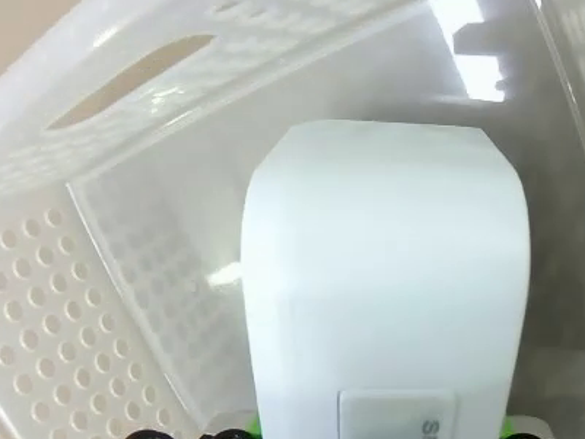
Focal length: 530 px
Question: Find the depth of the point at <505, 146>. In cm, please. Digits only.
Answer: 14.2

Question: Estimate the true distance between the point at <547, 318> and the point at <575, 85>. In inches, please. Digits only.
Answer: 2.9

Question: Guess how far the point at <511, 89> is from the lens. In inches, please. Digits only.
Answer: 5.3

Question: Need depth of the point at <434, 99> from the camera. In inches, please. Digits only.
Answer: 5.7

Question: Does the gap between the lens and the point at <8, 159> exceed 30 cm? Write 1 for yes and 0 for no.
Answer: 0

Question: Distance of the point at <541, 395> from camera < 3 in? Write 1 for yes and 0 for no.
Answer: 0

